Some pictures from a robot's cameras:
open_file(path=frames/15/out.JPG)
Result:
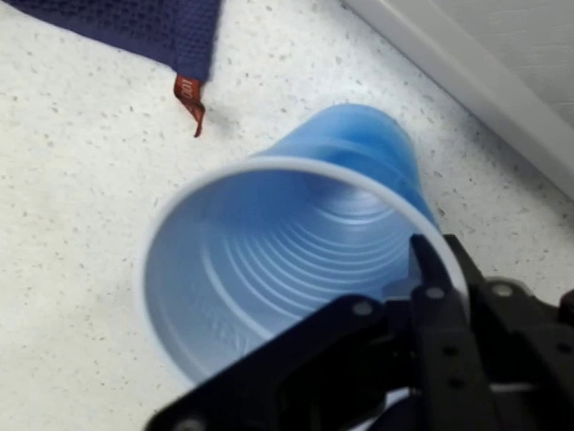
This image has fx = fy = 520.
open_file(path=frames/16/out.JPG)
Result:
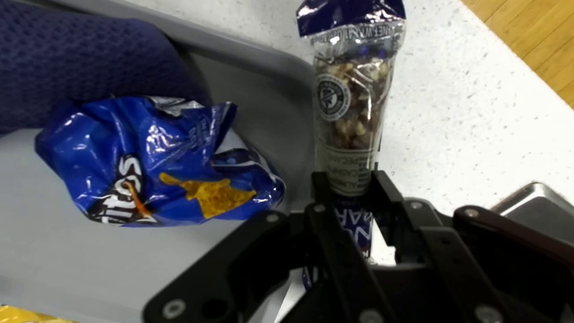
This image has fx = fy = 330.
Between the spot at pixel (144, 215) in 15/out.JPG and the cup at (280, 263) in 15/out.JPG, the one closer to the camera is the cup at (280, 263) in 15/out.JPG.
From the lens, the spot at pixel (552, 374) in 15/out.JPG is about 0.084 meters away.
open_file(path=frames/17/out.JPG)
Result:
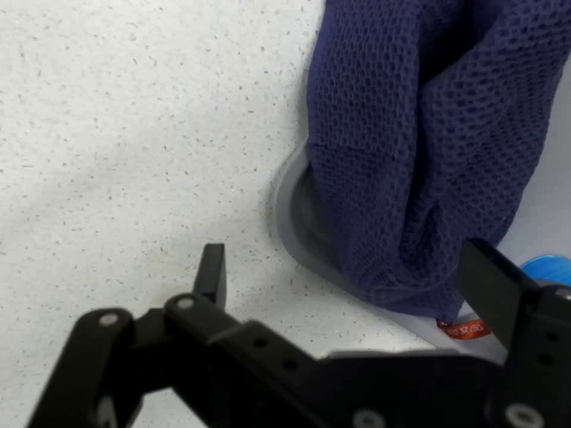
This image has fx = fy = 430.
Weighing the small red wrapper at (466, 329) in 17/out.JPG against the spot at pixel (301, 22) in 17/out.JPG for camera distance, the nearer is the spot at pixel (301, 22) in 17/out.JPG.
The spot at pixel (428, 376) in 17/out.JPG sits 0.087 meters from the camera.
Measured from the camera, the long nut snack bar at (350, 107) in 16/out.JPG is 0.139 meters away.
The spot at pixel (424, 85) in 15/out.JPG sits 0.222 meters from the camera.
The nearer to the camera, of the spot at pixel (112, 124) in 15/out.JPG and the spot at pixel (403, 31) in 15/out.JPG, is the spot at pixel (403, 31) in 15/out.JPG.
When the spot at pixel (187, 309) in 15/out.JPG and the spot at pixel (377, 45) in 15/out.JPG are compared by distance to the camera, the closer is the spot at pixel (187, 309) in 15/out.JPG.
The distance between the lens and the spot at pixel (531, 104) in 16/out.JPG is 0.206 meters.
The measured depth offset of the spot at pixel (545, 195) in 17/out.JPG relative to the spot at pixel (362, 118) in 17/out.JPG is 0.097 meters.
